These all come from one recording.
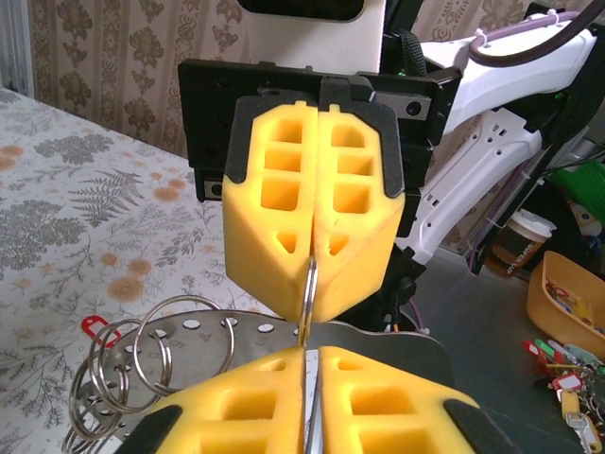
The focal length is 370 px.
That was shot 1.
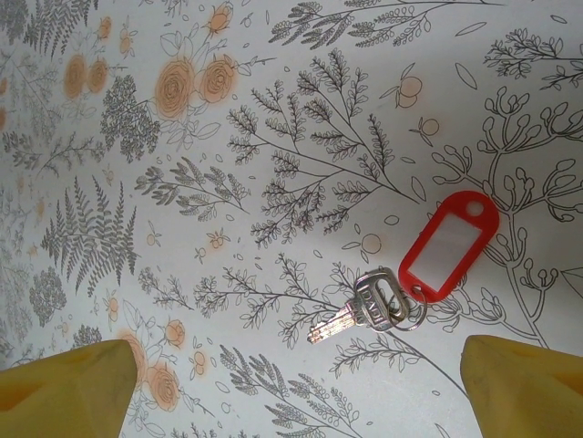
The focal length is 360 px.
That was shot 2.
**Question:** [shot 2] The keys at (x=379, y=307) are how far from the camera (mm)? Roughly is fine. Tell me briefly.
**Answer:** 153 millimetres.

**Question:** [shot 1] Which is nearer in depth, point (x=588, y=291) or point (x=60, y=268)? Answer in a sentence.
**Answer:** It looks like point (x=60, y=268) is nearer.

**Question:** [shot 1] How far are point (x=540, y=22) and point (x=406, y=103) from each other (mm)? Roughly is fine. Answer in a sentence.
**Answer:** I get 286 millimetres.

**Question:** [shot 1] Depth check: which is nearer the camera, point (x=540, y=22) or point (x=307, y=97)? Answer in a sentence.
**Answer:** Point (x=307, y=97) is closer.

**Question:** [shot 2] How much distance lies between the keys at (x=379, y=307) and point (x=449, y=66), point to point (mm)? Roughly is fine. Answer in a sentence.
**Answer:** It's about 104 millimetres.

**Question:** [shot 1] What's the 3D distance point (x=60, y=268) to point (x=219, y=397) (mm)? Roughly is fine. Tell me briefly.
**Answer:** Approximately 463 millimetres.

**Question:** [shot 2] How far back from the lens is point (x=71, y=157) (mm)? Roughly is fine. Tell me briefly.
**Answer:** 316 millimetres, roughly.

